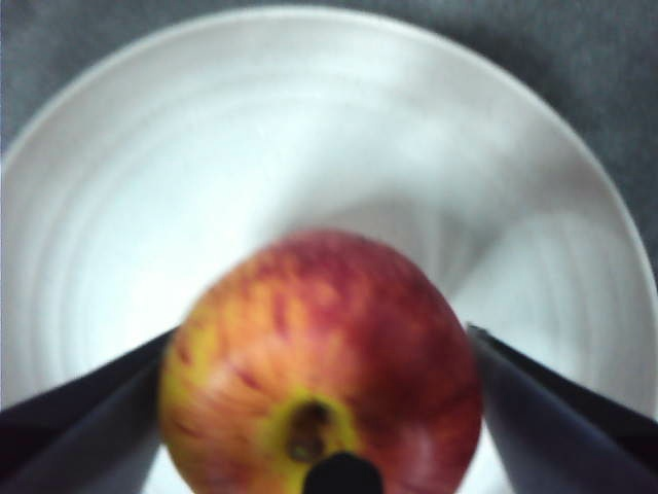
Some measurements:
> If the plate seen at (x=207, y=154) were slid straight up to the top edge of the photo, would it still be in the right half?
no
> If this photo were flipped left-to-right, on which side would the plate seen at (x=207, y=154) appear, left or right?
right
